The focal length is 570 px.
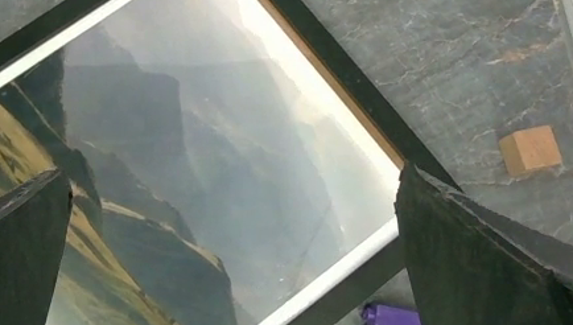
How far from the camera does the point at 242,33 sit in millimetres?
480

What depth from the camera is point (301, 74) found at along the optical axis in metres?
0.47

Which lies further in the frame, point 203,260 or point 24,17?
point 24,17

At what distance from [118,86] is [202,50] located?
0.08 metres

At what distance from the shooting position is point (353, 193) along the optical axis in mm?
458

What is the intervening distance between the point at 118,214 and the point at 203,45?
157mm

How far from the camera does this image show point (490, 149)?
476mm

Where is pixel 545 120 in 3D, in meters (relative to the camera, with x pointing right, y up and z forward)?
(0.211, 0.035, 0.484)

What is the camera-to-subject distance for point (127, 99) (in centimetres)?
46.1

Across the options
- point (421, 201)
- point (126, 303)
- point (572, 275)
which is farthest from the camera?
point (126, 303)

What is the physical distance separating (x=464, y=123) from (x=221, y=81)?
202 mm

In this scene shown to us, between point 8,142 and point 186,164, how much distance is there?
146mm

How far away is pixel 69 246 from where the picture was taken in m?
0.43

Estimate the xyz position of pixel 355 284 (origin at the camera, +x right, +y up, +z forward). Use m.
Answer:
(0.050, -0.090, 0.440)

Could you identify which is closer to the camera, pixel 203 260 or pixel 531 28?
pixel 203 260

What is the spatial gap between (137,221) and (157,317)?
7.4cm

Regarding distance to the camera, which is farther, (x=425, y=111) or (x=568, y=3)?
(x=568, y=3)

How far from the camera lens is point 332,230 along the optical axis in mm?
450

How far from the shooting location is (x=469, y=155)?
0.47 metres

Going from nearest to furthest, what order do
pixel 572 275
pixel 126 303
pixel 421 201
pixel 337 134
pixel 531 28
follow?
pixel 572 275
pixel 421 201
pixel 126 303
pixel 337 134
pixel 531 28

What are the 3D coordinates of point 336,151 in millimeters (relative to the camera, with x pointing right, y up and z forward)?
(38, 10, 464)

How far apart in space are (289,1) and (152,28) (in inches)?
4.71

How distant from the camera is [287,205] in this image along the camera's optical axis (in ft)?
1.49
